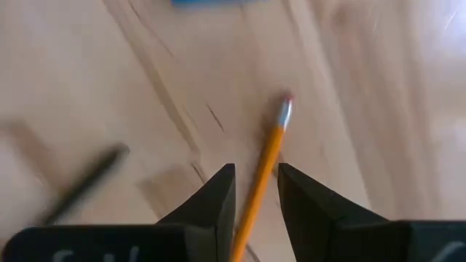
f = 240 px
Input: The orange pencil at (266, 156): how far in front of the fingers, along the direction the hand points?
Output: 3.5 centimetres
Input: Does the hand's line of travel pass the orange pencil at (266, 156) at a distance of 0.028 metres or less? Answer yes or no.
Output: Yes
